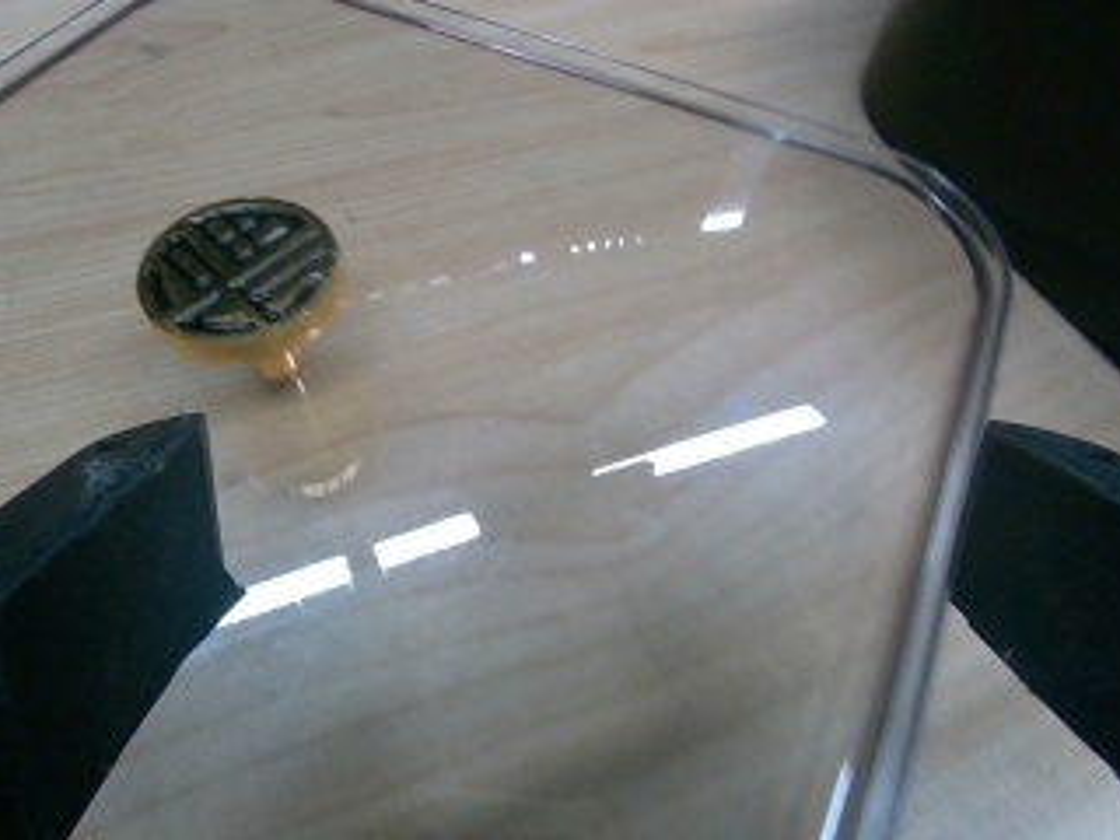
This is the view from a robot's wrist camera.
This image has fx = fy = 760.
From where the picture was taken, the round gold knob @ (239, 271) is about 12 cm away.
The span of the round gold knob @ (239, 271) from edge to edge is 3 cm.
